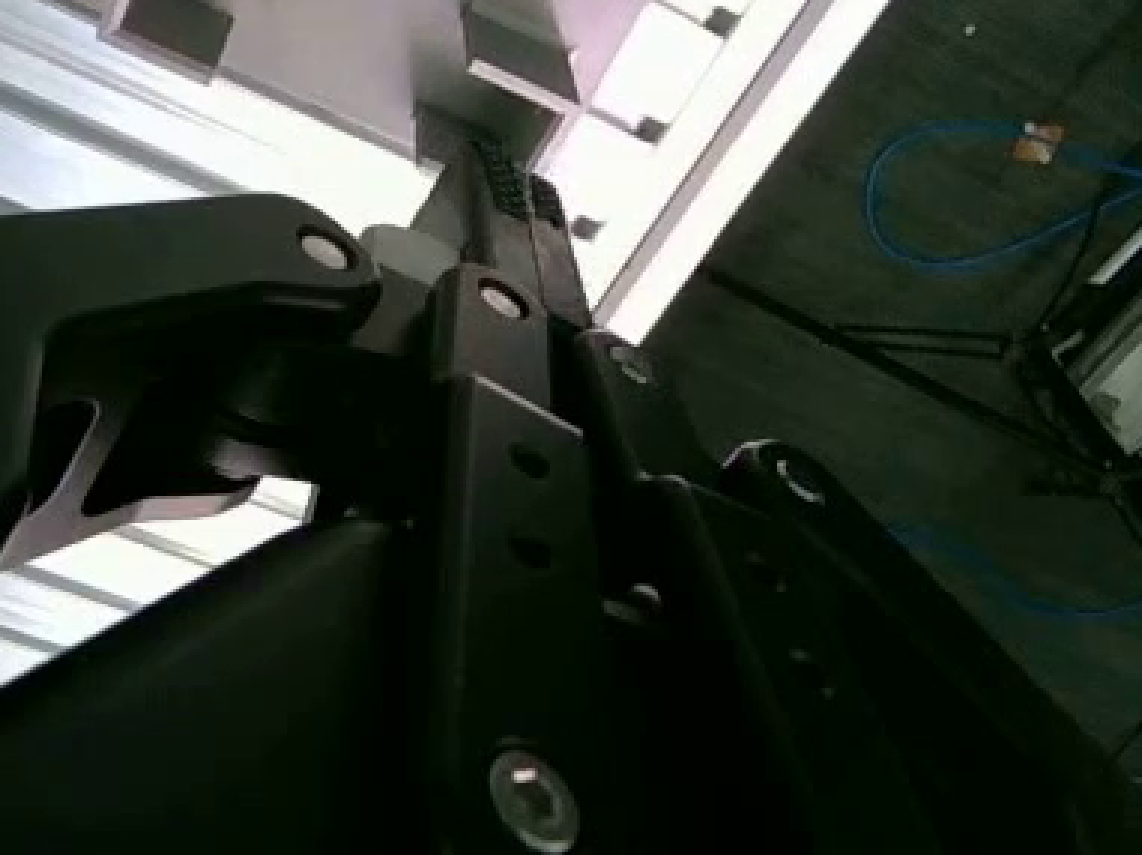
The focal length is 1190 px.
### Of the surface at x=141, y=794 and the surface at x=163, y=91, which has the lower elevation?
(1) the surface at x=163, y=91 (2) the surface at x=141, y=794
1

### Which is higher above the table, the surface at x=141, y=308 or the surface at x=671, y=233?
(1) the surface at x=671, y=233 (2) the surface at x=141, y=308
2

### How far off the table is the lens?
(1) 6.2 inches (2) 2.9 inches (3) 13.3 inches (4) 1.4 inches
3

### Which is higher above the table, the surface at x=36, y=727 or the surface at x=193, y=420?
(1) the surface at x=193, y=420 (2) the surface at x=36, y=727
2

